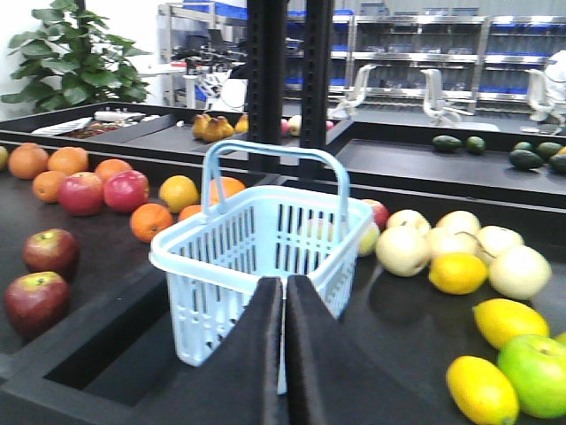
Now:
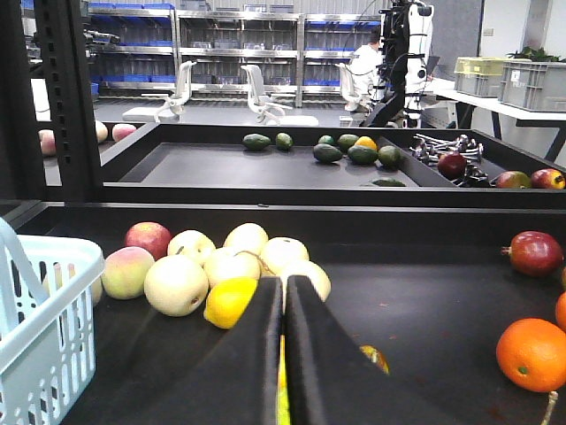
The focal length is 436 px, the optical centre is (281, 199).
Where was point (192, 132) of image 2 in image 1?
[382, 130]
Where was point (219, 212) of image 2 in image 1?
[429, 199]
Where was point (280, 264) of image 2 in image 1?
[500, 248]
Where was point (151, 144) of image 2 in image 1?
[346, 139]
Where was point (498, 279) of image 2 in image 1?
out of view
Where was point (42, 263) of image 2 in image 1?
[321, 212]
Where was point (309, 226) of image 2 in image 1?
[519, 222]
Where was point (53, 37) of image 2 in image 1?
[313, 44]
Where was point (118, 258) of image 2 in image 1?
hidden
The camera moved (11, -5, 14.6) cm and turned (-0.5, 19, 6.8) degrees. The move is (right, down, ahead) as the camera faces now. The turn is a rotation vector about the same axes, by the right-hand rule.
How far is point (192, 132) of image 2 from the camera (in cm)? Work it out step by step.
In image 1: (382, 130)
Lens distortion: small
Corrected for the turn = (382, 130) rotated by (0.5, -19, -6.8) degrees = (227, 125)
Disparity in x = 227 − 192 = 35 px
Pixels from centre = 227 − 281 = -54 px
Depth = (focal length × move right − pixels from centre × move ahead) ÷ disparity = (436 × 11 − (-54) × 14.6) ÷ 35 = (4796 − (-788.4)) ÷ 35 = 5584.4 ÷ 35 = 159.6 cm
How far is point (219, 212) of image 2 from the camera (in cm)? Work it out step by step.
In image 1: (429, 199)
Lens distortion: small
Corrected for the turn = (429, 199) rotated by (0.5, -19, -6.8) degrees = (278, 187)
Disparity in x = 278 − 219 = 59 px
Pixels from centre = 278 − 281 = -3 px
Depth = (focal length × move right − pixels from centre × move ahead) ÷ disparity = (436 × 11 − (-3) × 14.6) ÷ 59 = (4796 − (-43.8)) ÷ 59 = 4839.8 ÷ 59 = 82.0 cm
